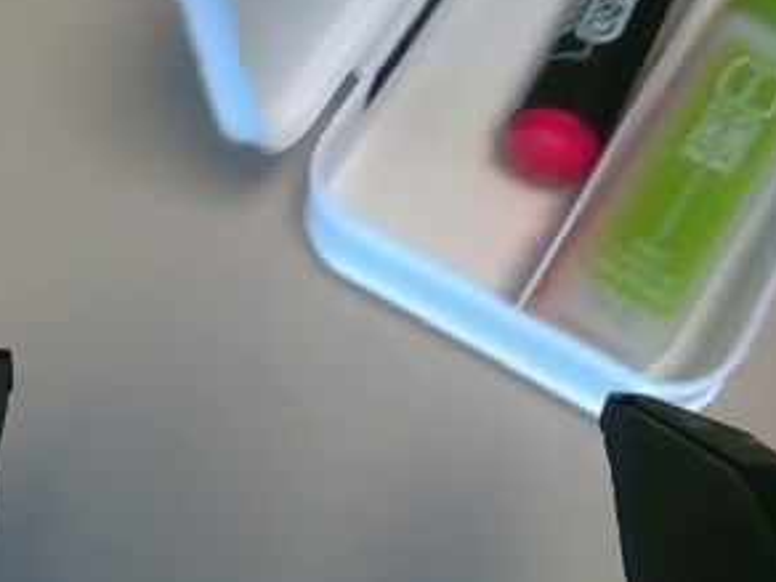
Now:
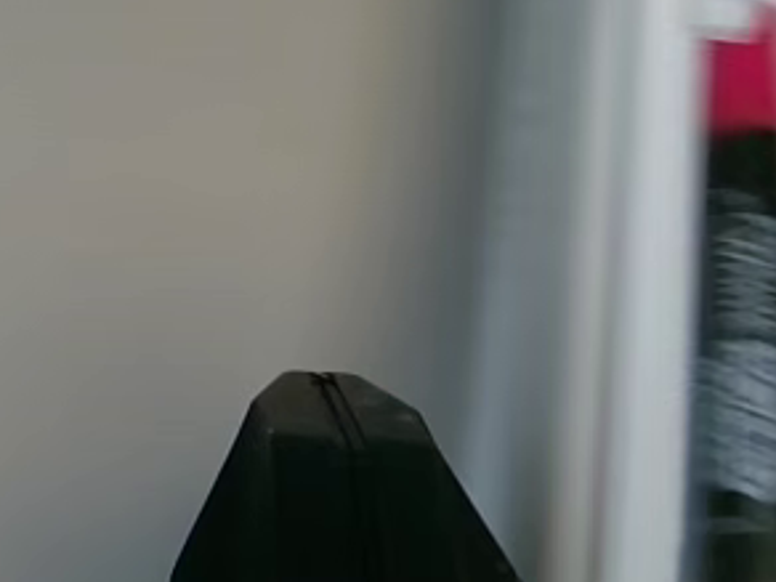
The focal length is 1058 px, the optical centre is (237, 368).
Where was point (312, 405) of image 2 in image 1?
on the gripper
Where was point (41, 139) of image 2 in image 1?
out of view
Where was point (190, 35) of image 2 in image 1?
out of view
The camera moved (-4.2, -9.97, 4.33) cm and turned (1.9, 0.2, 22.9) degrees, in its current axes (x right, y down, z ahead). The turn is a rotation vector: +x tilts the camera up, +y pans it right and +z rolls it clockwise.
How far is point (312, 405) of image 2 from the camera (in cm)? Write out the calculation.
Match in image 1: it moves with the camera, so can't triangulate
Depth by eye ≈ 10.2 cm
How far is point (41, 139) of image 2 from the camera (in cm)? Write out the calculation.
Match in image 1: out of view, so can't triangulate
Depth by eye ≈ 23.3 cm
